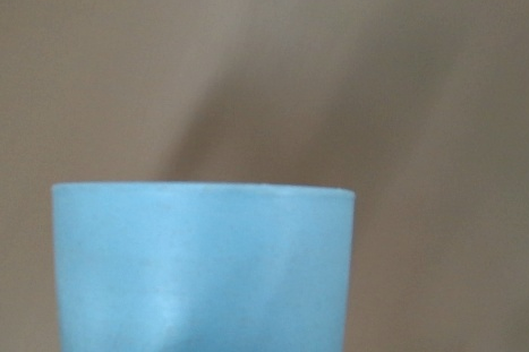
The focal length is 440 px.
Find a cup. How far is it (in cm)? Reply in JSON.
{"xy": [202, 292], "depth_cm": 11.1}
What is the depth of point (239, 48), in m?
0.525
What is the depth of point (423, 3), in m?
0.537
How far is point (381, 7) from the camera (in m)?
0.534
